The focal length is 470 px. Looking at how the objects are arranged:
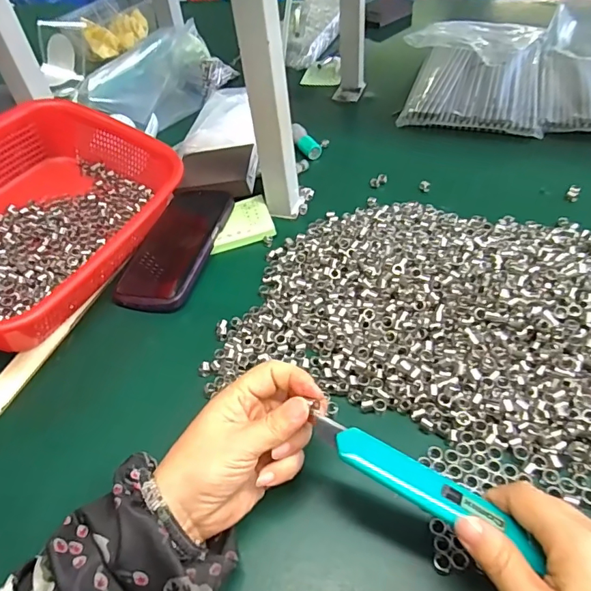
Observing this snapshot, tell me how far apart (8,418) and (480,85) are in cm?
71.9

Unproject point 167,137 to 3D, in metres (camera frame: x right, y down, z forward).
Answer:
(-0.197, -0.243, 0.727)

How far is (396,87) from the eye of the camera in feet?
2.51

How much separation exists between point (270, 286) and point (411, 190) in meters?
0.23

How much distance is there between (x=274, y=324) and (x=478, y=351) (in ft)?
0.56

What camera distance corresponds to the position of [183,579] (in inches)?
9.70

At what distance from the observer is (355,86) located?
752 mm

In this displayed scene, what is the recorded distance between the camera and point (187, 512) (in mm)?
266

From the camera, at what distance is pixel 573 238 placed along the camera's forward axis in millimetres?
456

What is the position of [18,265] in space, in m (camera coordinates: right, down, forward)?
(-0.276, -0.030, 0.470)

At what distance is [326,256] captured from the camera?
1.506 ft

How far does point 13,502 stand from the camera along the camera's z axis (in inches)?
14.05

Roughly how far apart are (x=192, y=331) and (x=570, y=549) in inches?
13.73

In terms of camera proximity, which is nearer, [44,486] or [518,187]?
[44,486]

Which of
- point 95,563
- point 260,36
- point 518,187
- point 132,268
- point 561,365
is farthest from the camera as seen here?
point 518,187

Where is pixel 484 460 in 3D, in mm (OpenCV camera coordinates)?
(130, 113, 324)

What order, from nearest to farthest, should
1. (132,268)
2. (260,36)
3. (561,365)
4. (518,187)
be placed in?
1. (561,365)
2. (260,36)
3. (132,268)
4. (518,187)

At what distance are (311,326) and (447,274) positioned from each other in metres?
0.13

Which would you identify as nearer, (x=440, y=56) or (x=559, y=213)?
(x=559, y=213)

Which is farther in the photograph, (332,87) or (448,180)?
(332,87)

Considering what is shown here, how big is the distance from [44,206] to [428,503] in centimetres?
49.0

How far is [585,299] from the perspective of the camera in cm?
37.7

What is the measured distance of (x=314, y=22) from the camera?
917mm
